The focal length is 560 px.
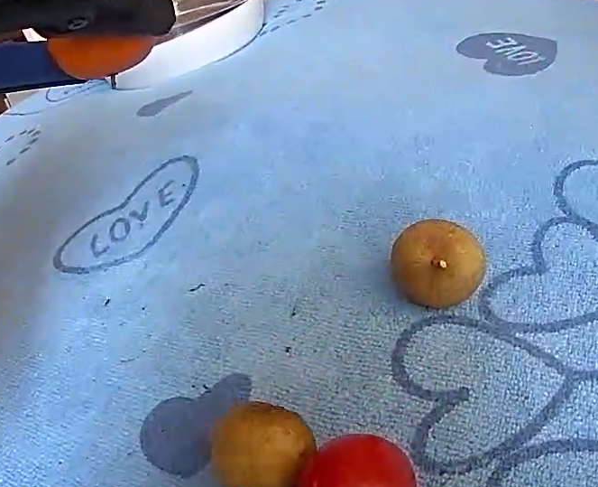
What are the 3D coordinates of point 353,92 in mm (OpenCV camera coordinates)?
(27, -82, 293)

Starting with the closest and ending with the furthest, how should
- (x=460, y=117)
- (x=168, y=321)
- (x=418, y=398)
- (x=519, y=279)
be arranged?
(x=418, y=398) → (x=519, y=279) → (x=168, y=321) → (x=460, y=117)

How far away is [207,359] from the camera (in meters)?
0.171

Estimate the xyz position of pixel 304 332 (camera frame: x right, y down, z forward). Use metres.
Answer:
(0.002, 0.027, 0.169)

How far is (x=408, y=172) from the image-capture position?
0.723 ft

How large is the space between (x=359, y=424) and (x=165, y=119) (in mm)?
244

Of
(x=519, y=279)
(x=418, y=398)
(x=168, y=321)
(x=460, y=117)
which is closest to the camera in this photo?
(x=418, y=398)

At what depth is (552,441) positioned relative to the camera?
120mm

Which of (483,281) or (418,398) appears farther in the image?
(483,281)

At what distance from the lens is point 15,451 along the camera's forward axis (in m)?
0.161

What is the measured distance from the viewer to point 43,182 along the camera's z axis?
310 mm

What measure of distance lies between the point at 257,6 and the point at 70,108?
16.4cm

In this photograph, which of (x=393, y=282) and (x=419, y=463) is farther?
(x=393, y=282)

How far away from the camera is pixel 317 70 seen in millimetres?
329

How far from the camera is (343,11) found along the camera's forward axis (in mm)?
422

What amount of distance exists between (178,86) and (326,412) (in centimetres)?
29.0

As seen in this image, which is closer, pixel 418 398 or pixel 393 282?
pixel 418 398

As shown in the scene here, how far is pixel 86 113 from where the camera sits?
1.262 ft

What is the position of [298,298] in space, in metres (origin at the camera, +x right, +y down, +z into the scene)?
(0.000, 0.018, 0.182)

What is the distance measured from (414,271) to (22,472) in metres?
0.139

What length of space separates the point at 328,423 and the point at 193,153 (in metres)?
0.178

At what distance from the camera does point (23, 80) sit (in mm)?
176

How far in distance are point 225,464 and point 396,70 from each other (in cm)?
25.2
